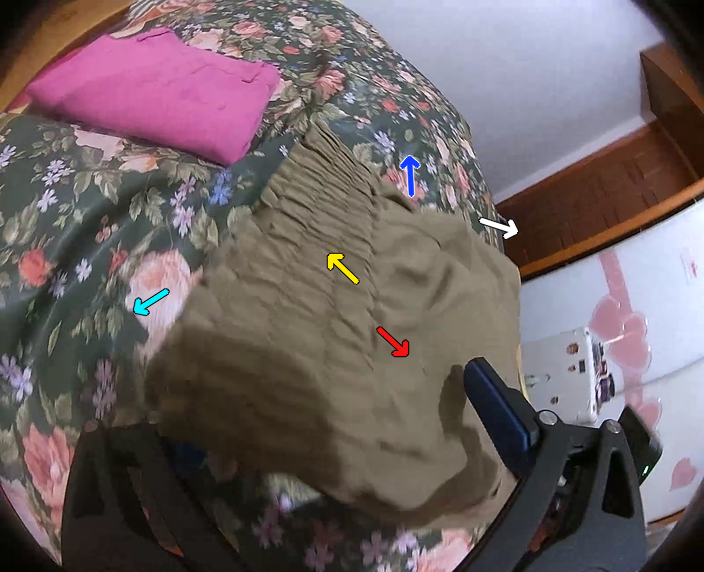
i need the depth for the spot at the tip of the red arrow It's 125 millimeters away.
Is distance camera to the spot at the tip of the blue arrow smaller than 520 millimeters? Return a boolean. True
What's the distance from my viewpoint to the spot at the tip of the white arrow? Depth: 1962 millimeters.
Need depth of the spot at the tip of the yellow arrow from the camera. The depth is 134 millimeters.
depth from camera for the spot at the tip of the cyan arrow About 94 millimeters from the camera.
